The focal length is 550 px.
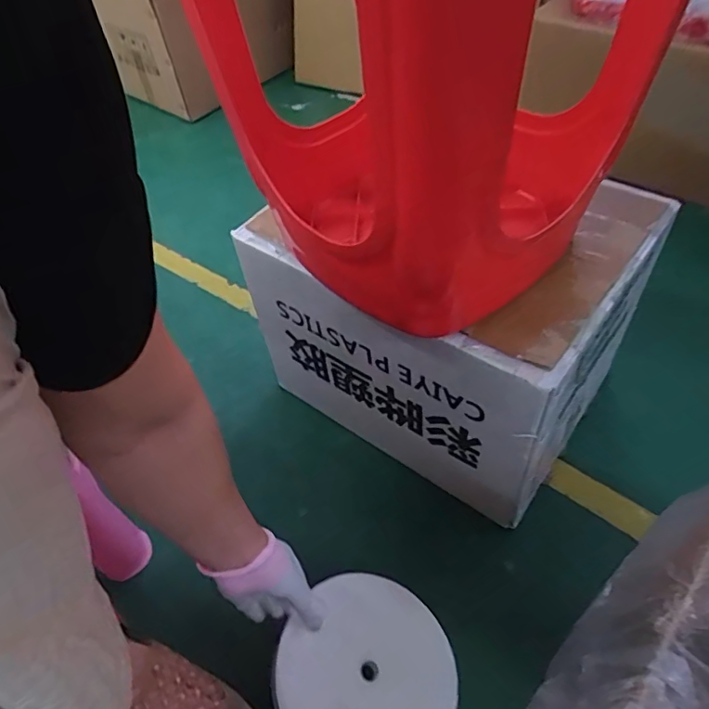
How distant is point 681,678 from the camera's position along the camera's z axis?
30.8 cm

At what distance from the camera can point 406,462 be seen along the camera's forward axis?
0.772 metres

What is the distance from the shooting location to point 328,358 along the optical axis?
71.1 centimetres

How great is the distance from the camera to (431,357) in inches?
21.91

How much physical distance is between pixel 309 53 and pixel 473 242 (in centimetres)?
134.1

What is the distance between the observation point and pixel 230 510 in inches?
17.91

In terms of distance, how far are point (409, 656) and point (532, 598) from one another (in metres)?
0.166

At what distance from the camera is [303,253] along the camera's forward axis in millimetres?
576

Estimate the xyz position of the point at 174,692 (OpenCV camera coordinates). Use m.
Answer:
(-0.143, 0.270, 0.438)

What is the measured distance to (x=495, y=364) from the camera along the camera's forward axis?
1.638 feet

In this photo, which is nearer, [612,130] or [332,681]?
[612,130]

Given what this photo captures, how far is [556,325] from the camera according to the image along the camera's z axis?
0.520 metres

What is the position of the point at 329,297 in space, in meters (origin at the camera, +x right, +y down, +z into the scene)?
(-0.027, -0.063, 0.608)

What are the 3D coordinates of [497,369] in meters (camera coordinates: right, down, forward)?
(0.131, 0.014, 0.501)

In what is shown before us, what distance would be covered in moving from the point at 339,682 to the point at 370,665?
0.037 m

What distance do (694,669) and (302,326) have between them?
510 millimetres

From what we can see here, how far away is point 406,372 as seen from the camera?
1.998 ft

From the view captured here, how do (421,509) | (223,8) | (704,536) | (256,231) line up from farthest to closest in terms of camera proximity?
(421,509) → (256,231) → (223,8) → (704,536)

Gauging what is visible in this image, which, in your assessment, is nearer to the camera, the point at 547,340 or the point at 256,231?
the point at 547,340

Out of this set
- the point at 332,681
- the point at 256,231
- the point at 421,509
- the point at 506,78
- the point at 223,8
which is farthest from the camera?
the point at 421,509

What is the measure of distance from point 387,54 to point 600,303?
33.0cm

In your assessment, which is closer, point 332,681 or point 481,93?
point 481,93

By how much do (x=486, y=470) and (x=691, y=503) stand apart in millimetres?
262
